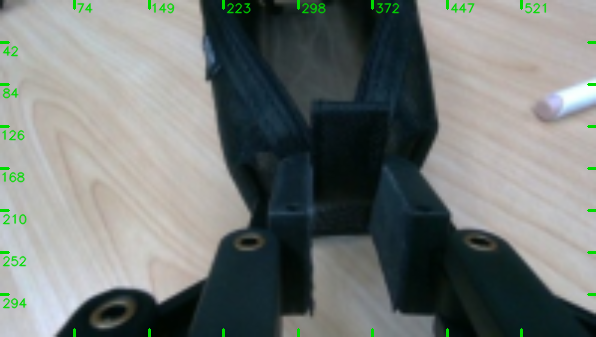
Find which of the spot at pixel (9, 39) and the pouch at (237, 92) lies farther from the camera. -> The spot at pixel (9, 39).
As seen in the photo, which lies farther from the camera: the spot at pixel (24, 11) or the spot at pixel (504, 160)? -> The farther one is the spot at pixel (24, 11).
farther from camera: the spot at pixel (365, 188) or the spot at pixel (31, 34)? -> the spot at pixel (31, 34)
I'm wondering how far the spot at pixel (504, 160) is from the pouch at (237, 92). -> 14 cm or so.
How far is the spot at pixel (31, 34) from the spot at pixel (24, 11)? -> They're about 4 cm apart.
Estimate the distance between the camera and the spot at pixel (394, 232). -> That's 8 cm.
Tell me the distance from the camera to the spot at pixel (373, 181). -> Around 10 cm.
